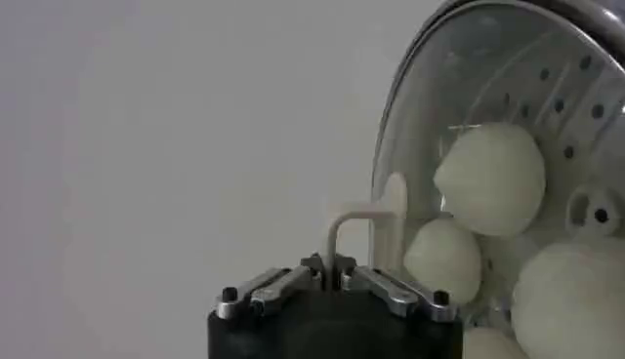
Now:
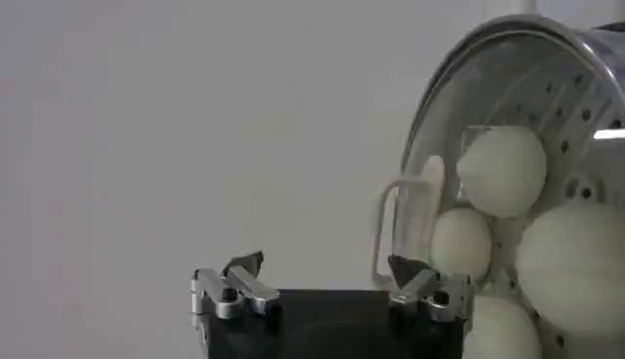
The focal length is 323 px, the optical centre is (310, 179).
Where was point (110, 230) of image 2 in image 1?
[52, 259]
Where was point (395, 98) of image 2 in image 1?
[360, 76]
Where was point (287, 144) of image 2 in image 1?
[242, 142]
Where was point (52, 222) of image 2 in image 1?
out of view
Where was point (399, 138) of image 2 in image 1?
[370, 122]
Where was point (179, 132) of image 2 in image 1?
[113, 139]
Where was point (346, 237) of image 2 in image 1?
[320, 238]
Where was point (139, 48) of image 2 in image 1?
[46, 42]
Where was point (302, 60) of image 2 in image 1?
[247, 41]
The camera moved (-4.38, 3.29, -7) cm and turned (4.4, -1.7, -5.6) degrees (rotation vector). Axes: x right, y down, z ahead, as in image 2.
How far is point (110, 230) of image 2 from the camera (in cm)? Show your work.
Same point in image 1: (52, 259)
Lens distortion: small
Corrected for the turn = (52, 259) rotated by (-4.4, 1.7, 5.6) degrees = (55, 258)
Parallax in x = 55 - 110 = -55 px
Pixels from centre = 55 - 310 = -255 px
Depth = (focal length * move right - pixels from centre * move ahead) / parallax = (323 * (-4.38) - (-255) * (-7)) / (-55) = (-1414.74 - 1785) / (-55) = -3199.74 / (-55) = 58.2 cm
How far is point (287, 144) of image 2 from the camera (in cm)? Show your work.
Same point in image 1: (242, 142)
Lens distortion: small
Corrected for the turn = (242, 142) rotated by (-4.4, 1.7, 5.6) degrees = (255, 161)
Parallax in x = 255 - 287 = -32 px
Pixels from centre = 255 - 310 = -55 px
Depth = (focal length * move right - pixels from centre * move ahead) / parallax = (323 * (-4.38) - (-55) * (-7)) / (-32) = (-1414.74 - 385) / (-32) = -1799.74 / (-32) = 56.2 cm
